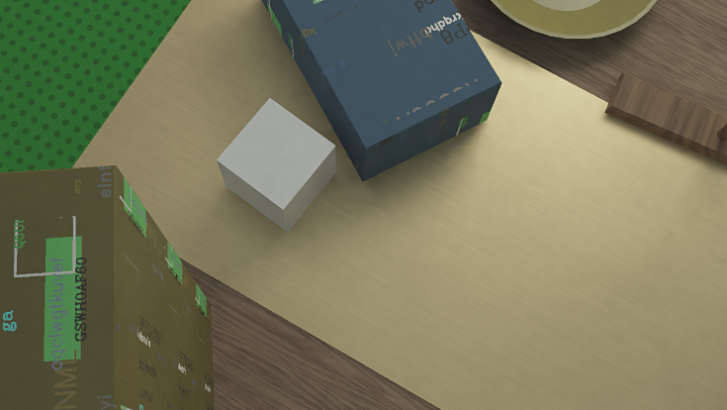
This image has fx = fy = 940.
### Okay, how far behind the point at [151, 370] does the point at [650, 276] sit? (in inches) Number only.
9.3

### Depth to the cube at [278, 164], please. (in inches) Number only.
23.1

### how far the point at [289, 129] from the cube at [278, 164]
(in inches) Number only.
1.0

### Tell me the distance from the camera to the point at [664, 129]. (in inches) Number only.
25.6

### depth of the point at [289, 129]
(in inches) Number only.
23.4

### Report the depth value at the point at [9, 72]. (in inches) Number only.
53.9

